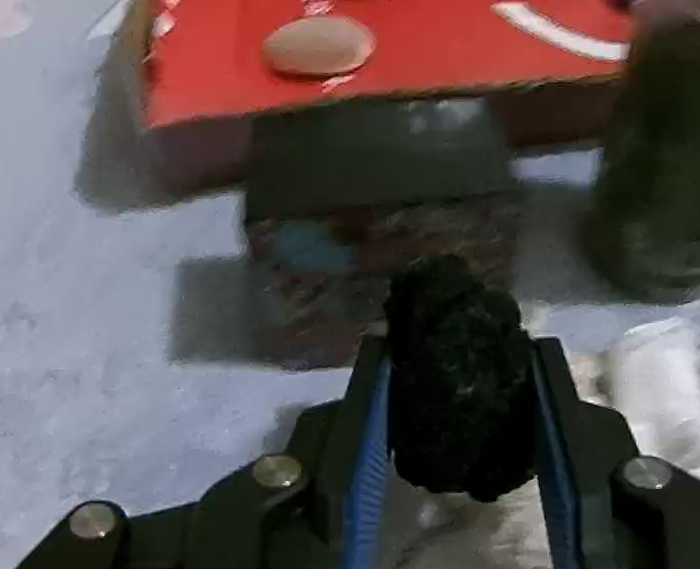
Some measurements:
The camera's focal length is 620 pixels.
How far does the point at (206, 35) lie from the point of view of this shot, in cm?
27.2 cm
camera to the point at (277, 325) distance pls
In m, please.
0.168 m
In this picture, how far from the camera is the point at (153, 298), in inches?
8.0 in
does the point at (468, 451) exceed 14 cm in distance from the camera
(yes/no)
no
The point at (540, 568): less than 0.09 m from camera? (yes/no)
no
